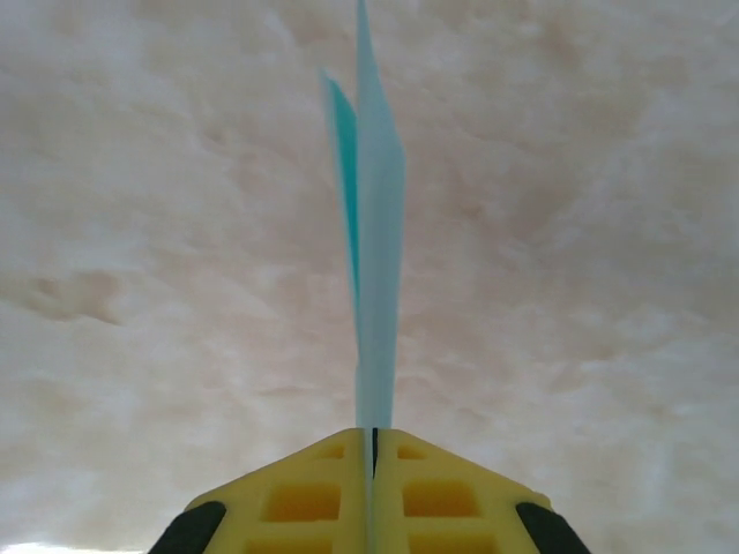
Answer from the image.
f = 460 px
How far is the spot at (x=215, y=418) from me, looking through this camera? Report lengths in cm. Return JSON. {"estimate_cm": 23.4}
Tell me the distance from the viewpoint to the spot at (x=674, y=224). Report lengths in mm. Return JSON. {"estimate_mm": 296}
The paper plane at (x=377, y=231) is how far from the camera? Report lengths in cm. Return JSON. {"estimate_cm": 26.8}
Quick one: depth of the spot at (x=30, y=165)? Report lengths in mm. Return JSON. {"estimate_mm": 232}
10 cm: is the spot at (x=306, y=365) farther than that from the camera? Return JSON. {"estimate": true}
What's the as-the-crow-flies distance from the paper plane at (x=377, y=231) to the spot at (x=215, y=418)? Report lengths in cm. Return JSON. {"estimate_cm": 13.5}
